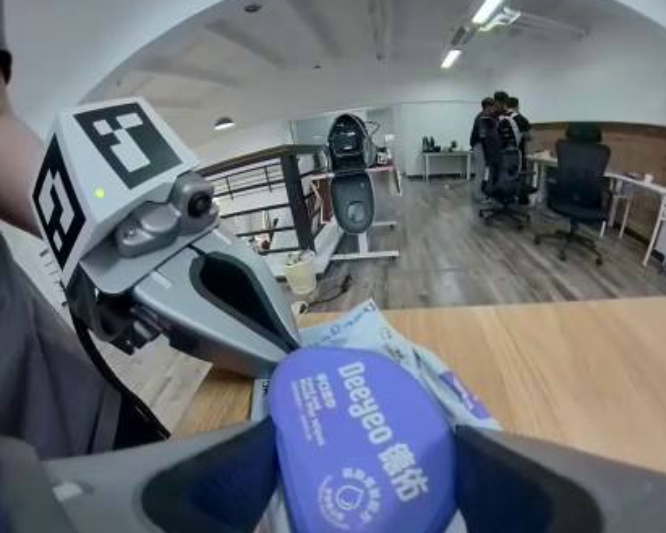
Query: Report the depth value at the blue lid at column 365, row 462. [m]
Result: 0.07 meters
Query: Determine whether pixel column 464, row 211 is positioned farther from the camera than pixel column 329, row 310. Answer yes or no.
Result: Yes
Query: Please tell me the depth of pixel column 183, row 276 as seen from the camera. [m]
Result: 0.14 meters
